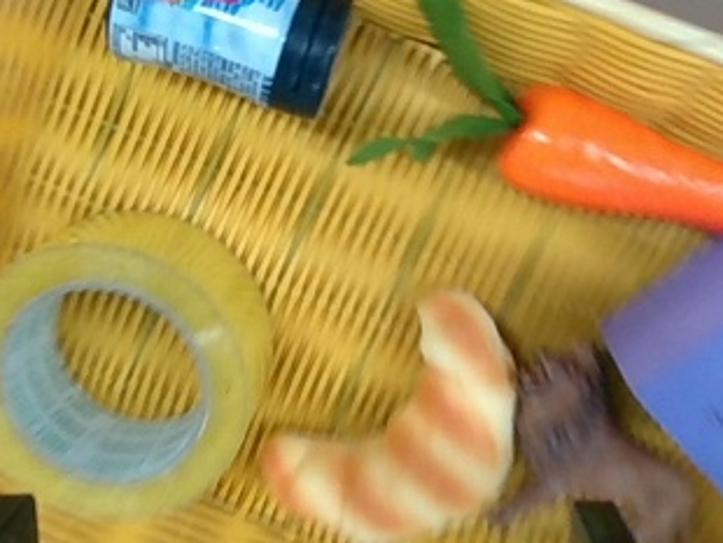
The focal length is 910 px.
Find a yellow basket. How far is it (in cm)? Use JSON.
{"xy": [22, 131], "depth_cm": 36.4}
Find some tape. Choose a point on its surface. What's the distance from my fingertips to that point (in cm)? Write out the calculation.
Where the fingertips would meet: pixel (312, 520), depth ≈ 16.4 cm
Tape: pixel (89, 457), depth ≈ 35.9 cm
Forward = object depth - fingertip depth = 35.9 - 16.4 = 19.5 cm
Right of the fingertips ≈ -10.2 cm
Down from the fingertips ≈ 4.6 cm
Distance = sqrt(forward^2 + right^2 + down^2) = sqrt(19.5^2 + (-10.2)^2 + 4.6^2) = 22.5 cm
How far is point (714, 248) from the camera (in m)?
0.35
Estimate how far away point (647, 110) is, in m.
0.33
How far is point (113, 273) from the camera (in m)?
0.33
